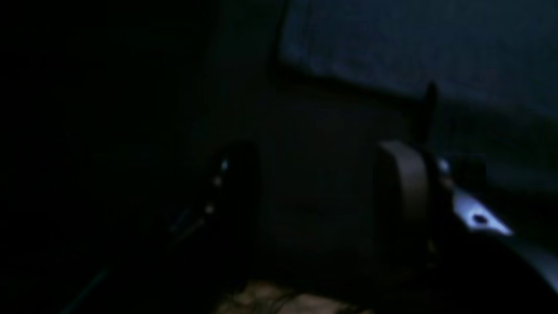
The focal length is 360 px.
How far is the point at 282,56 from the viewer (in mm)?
213

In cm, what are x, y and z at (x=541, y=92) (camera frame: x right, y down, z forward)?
(17.6, -4.4, 22.2)

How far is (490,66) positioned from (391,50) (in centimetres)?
6.9

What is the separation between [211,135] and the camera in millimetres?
189

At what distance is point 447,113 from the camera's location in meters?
0.205

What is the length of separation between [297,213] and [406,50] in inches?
5.10

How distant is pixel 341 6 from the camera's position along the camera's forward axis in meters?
0.235

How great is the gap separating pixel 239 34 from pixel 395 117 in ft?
0.340

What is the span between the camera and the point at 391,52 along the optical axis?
22.1 centimetres

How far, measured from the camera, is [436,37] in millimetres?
232

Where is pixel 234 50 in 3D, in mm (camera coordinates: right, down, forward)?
(-24, -61, 215)

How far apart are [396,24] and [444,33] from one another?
0.034m

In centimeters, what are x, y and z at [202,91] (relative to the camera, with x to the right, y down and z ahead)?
(-4.0, -3.5, 20.2)

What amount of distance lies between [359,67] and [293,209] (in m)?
0.096

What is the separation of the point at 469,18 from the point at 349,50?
0.331 feet

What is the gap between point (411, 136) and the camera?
19.4 centimetres

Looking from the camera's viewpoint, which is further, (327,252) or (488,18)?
(488,18)

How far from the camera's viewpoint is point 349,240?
172 mm

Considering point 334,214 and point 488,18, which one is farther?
point 488,18

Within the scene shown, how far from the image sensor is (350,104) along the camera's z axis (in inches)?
7.86
